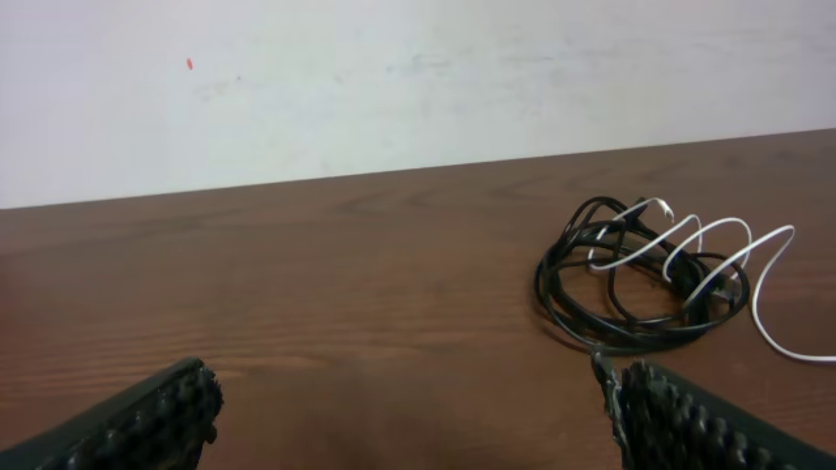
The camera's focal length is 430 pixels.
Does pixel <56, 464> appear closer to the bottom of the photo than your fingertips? Yes.
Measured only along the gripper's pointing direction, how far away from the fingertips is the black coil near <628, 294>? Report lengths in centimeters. Around 23.4 centimeters to go.
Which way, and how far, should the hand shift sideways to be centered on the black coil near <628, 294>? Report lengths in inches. For the black coil near <628, 294>: 7.0 inches to the right.
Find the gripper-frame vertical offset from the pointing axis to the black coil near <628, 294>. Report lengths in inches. The up/down offset of the black coil near <628, 294> from the tool axis, in the end effector's frame, is 5.2 inches down.
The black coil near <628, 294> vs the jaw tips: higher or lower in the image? The black coil near <628, 294> is higher in the image.
